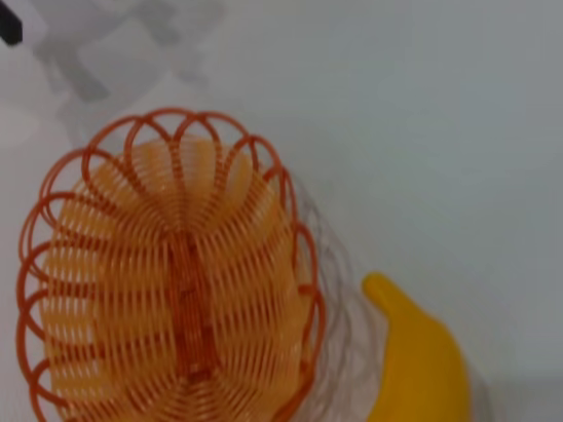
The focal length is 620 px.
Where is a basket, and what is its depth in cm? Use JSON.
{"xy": [170, 278], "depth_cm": 30.2}
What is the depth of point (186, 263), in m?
0.306
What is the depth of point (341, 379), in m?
0.271
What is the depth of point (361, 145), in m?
0.356
